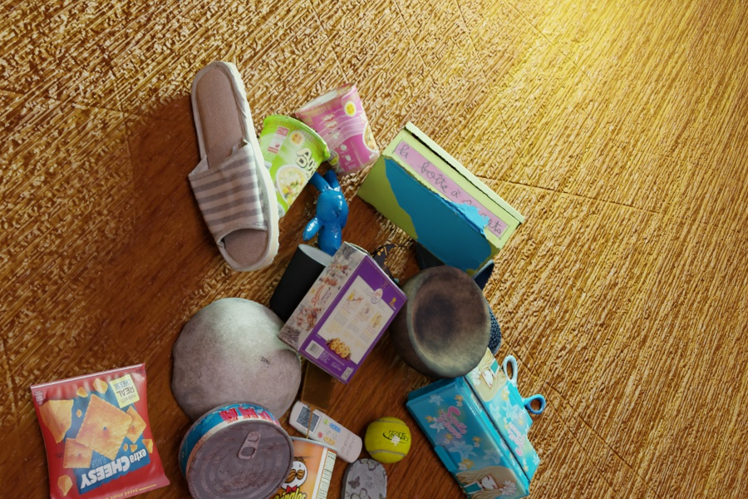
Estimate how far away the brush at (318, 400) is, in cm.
103.0
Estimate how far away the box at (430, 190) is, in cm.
111.6
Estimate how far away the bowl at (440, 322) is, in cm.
110.3
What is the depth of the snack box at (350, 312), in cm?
97.6
